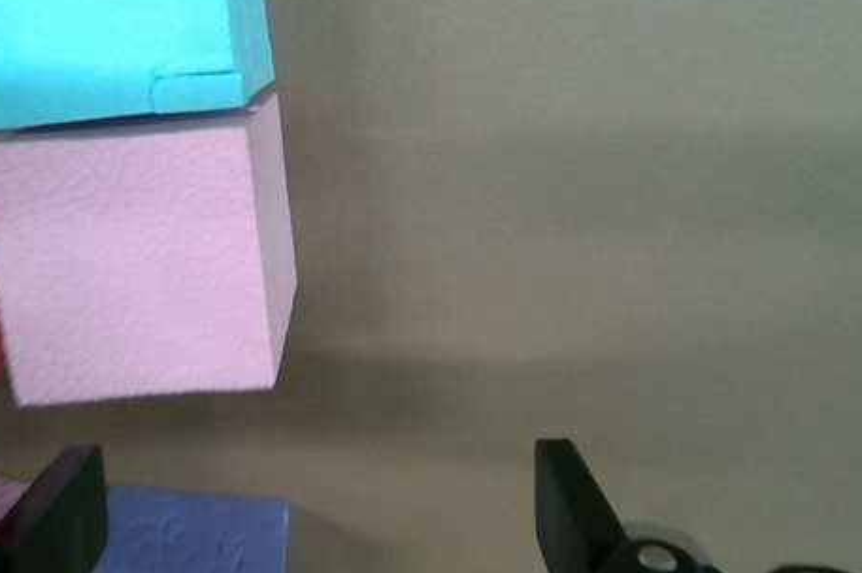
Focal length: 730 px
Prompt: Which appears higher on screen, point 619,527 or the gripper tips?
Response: the gripper tips

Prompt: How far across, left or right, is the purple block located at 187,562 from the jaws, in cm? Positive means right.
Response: -4.2

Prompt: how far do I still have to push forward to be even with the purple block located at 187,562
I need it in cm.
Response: 4.1

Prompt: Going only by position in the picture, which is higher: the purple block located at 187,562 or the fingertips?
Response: the fingertips

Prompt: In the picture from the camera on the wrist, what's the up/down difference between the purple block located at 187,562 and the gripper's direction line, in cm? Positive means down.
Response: 5.4

